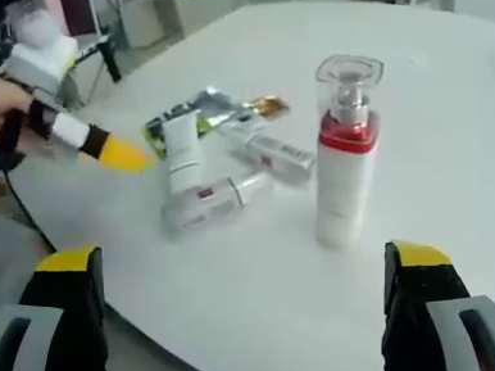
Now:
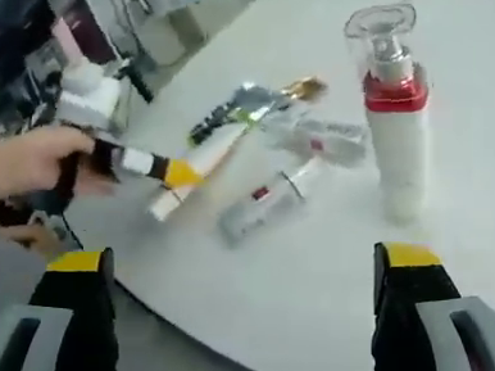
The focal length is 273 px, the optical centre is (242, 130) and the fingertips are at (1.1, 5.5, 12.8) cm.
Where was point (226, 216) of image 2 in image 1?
[169, 207]
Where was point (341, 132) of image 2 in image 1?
[292, 155]
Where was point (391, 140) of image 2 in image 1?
[334, 175]
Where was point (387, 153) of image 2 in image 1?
[328, 185]
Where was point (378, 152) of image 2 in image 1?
[320, 182]
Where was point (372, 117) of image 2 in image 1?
[322, 151]
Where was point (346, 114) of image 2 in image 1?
[301, 139]
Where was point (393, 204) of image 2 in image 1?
[324, 229]
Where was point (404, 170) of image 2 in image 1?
[340, 202]
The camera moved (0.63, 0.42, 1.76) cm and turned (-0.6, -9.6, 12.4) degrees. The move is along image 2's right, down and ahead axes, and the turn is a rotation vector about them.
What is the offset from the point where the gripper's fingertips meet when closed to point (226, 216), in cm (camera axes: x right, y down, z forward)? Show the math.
Same point in image 1: (169, 207)
Lens distortion: small
Without the rotation = (169, 207) rotated by (0.6, 9.6, -12.4) degrees = (233, 211)
Parallax in x = 233 − 226 = 7 px, too small to triangulate
Estimated depth ≈ 26.4 cm
Right of the camera ≈ -1.6 cm
Down from the camera ≈ 8.6 cm
From the fingertips = (right, down, depth) − fingertips = (-1.6, 8.6, 26.4) − (1.1, 5.5, 12.8) = (-2.7, 3.1, 13.6) cm
Between the fingers? no
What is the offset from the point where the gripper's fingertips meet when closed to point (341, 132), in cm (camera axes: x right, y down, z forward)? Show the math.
Same point in image 1: (292, 155)
Lens distortion: small
Without the rotation = (292, 155) rotated by (0.6, 9.6, -12.4) degrees = (345, 136)
Parallax in x = 345 − 341 = 4 px, too small to triangulate
Estimated depth ≈ 26.8 cm
Right of the camera ≈ 10.2 cm
Down from the camera ≈ 0.3 cm
From the fingertips = (right, down, depth) − fingertips = (10.2, 0.3, 26.8) − (1.1, 5.5, 12.8) = (9.1, -5.2, 14.0) cm
Between the fingers? no
